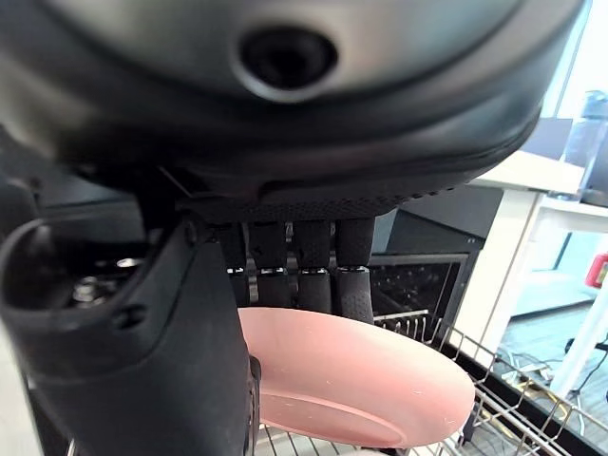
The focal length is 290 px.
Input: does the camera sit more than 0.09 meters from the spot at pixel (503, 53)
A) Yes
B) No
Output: B
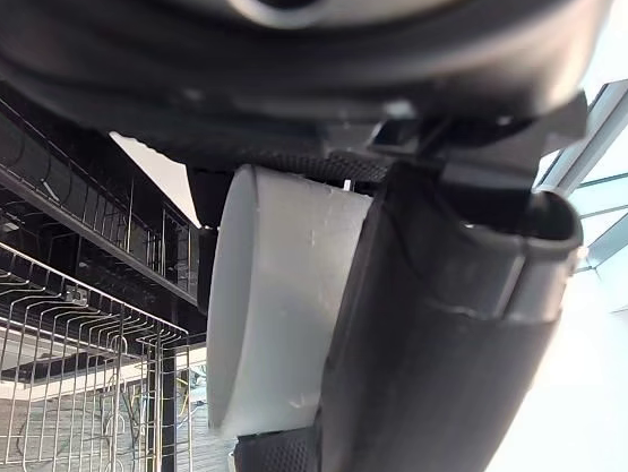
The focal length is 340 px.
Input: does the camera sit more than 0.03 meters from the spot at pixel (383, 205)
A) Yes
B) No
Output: A
